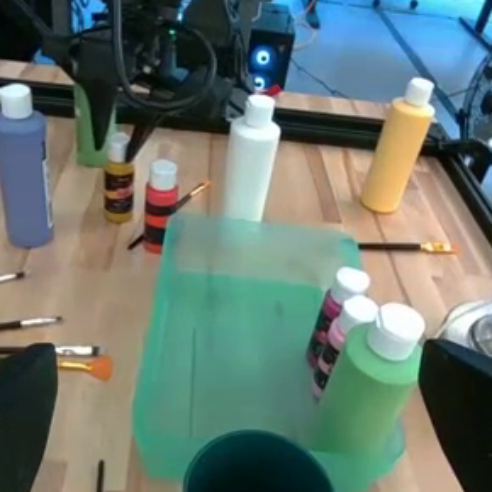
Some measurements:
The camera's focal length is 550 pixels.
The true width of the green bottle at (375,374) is 4.5 cm.
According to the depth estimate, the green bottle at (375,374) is 32.0 cm from the camera.
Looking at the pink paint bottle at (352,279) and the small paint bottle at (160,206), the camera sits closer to the pink paint bottle.
